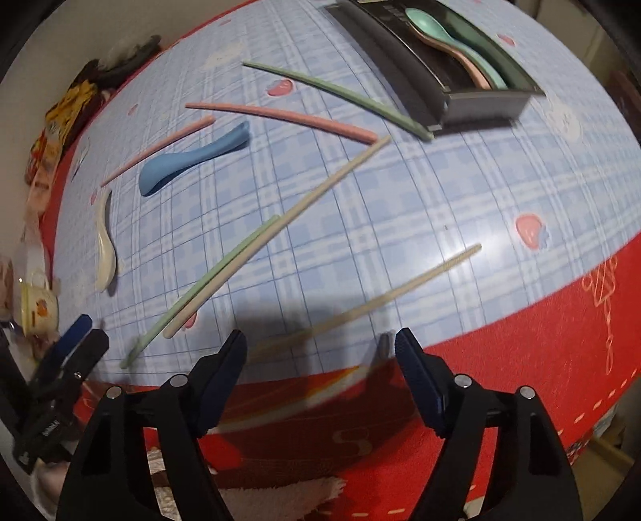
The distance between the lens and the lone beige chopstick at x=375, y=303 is 0.138 m.
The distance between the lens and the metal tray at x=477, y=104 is 0.109 m.
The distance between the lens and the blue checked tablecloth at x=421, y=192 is 0.139 m.
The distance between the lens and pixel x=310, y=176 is 0.158 m.
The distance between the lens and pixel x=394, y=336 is 0.132 m.
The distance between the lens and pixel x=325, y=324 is 0.143 m.
